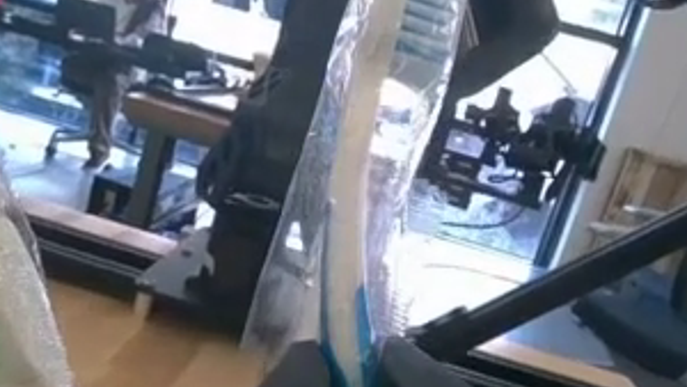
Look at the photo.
<question>Is the spot at pixel (175, 101) nearer the camera than the spot at pixel (60, 106) is?
A: Yes B: No</question>
<answer>A</answer>
<question>How far is the spot at pixel (67, 101) from the spot at pixel (79, 131)?
A: 0.2 metres B: 0.3 metres</question>
<answer>A</answer>
<question>Would you say the spot at pixel (630, 312) is behind the spot at pixel (79, 131), depth-wise, from the camera's view?
A: No B: Yes</question>
<answer>A</answer>
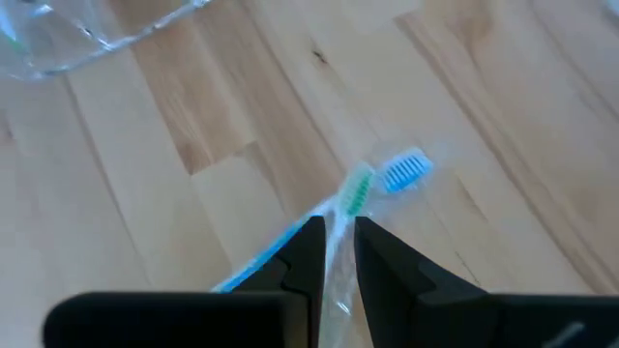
<question>How far is the spot at pixel (32, 269) from the spot at pixel (387, 95)?
A: 0.2 metres B: 1.2 metres C: 0.7 metres D: 0.4 metres</question>
<answer>A</answer>
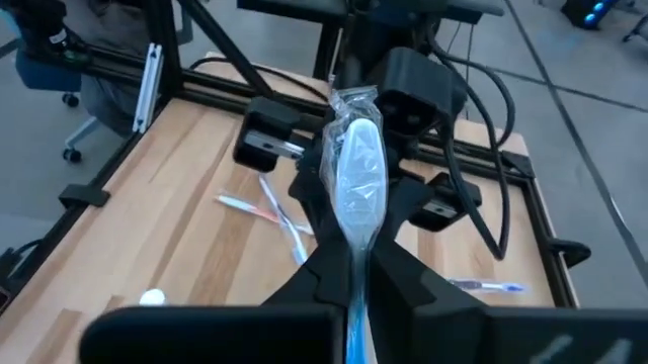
<question>How far is the spot at pixel (467, 53) from the spot at pixel (465, 277)?
A: 6.2 metres B: 2.9 metres</question>
<answer>B</answer>
